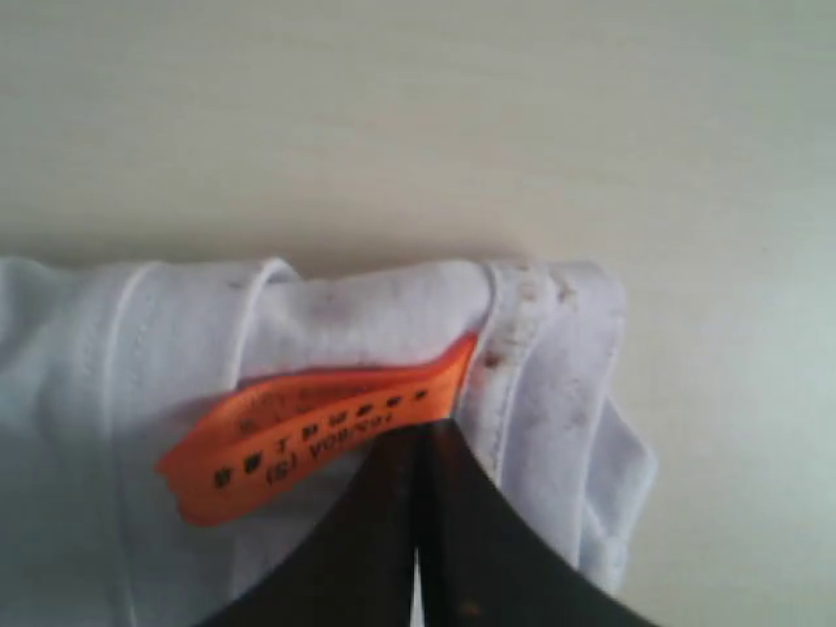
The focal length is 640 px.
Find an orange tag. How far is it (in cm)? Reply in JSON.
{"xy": [307, 439], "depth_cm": 9.8}
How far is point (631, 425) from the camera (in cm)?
14.0
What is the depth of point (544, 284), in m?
0.113
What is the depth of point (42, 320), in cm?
9.9
